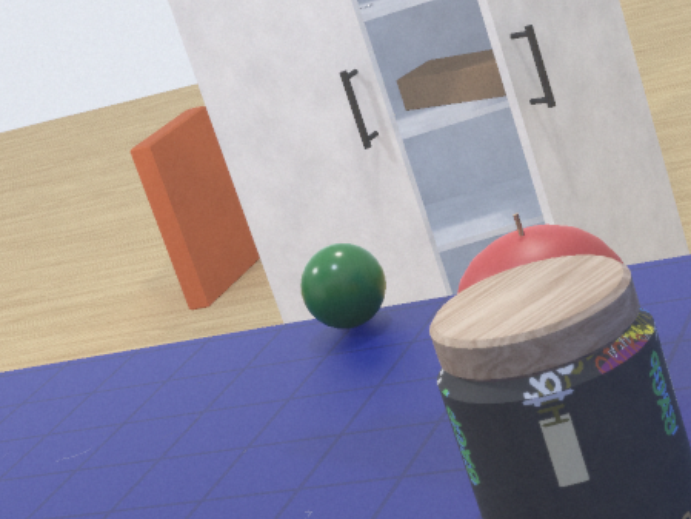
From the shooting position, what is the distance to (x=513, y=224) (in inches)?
100.39

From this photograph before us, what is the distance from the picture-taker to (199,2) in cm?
243.5

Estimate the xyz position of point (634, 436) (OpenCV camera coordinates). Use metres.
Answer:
(0.092, 0.056, 0.541)

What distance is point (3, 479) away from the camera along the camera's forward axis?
91.1 cm

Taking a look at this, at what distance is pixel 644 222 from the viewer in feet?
8.038

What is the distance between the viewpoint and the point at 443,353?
21.71 inches

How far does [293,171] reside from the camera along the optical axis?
247.7cm

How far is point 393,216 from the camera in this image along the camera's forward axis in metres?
2.424

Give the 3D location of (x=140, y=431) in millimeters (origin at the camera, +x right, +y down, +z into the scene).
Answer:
(-109, 92, 912)

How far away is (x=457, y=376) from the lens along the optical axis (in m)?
0.549

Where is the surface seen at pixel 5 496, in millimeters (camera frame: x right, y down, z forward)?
(-176, 123, 886)

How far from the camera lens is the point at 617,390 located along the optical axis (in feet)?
1.756

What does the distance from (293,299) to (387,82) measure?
1.332 feet
